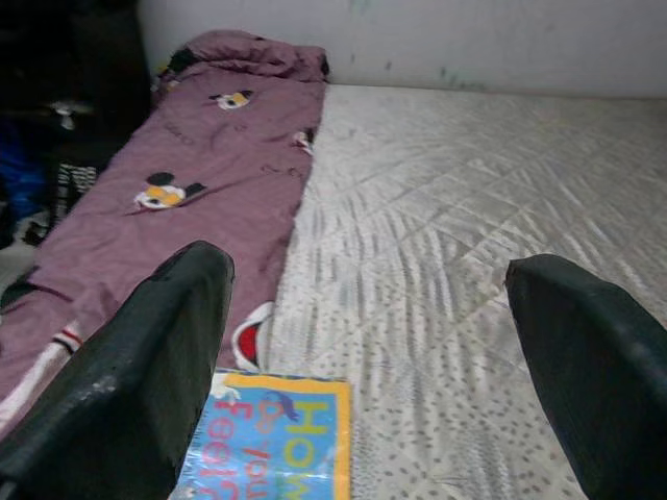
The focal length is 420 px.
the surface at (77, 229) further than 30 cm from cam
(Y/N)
Y
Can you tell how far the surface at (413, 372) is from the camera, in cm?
54.1
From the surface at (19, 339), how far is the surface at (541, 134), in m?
1.226
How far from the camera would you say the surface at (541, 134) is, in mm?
1166
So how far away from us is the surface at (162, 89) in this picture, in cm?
132.8
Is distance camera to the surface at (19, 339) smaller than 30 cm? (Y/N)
N
